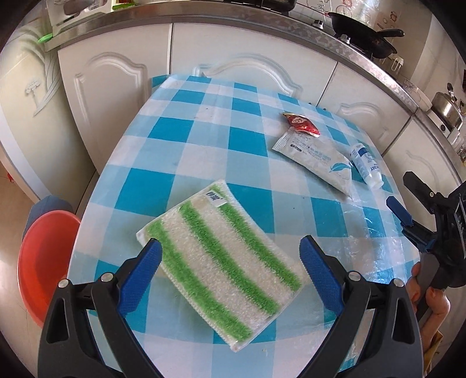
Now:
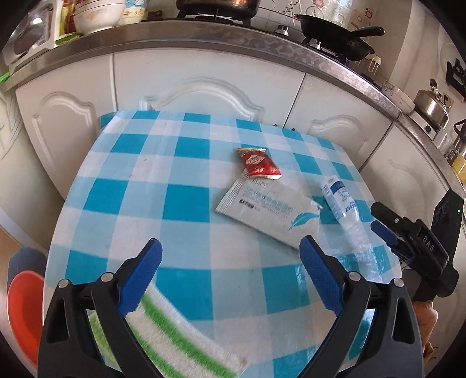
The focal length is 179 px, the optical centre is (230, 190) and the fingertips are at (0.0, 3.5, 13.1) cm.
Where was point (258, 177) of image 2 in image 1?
[303, 132]
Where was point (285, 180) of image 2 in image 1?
[322, 140]
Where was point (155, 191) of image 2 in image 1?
[220, 130]
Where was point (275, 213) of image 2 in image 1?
[318, 159]
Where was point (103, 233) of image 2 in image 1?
[170, 154]
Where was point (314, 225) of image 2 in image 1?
[347, 174]
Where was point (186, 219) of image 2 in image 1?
[248, 152]
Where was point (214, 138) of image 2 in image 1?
[263, 103]
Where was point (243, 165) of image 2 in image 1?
[289, 125]
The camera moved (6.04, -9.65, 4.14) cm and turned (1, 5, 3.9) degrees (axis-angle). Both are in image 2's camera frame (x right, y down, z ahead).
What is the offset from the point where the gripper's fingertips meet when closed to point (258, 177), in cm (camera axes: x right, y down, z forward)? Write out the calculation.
Match in image 1: (303, 132)
Lens distortion: too large to triangulate
Estimated depth ~ 29.6 cm
Right of the camera = (x - centre x) * depth / focal length = (258 - 230) * 29.6 / 179 = 4.6 cm
Down from the camera = (y - centre y) * depth / focal length = (177 - 190) * 29.6 / 179 = -2.1 cm
Offset = (right, down, depth) - fingertips = (4.6, -2.1, 29.6) - (0.0, 3.5, 13.1) = (4.6, -5.6, 16.5) cm
Between the fingers? no
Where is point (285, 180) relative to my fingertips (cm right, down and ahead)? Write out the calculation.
Match in image 1: (322, 140)
Lens distortion: too large to triangulate
Estimated depth ~ 33.2 cm
Right of the camera ~ 10.6 cm
Down from the camera ~ -1.9 cm
Offset = (right, down, depth) - fingertips = (10.6, -1.9, 33.2) - (0.0, 3.5, 13.1) = (10.6, -5.4, 20.1) cm
Between the fingers? no
